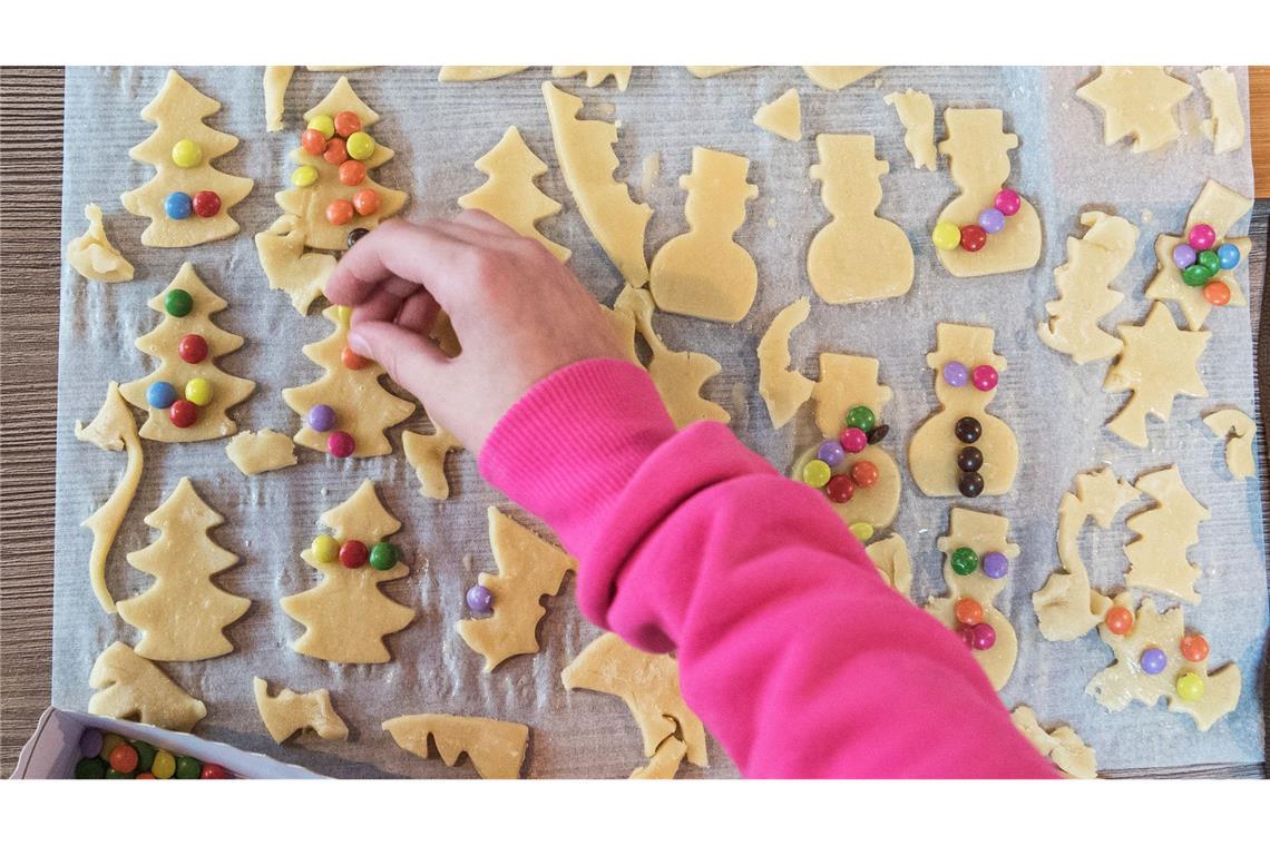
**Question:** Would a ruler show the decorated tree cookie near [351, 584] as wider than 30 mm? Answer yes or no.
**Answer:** Yes

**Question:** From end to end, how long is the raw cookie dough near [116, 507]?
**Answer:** 78 mm

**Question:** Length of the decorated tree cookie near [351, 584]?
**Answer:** 64 mm

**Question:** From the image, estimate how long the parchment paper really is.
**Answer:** 421 mm

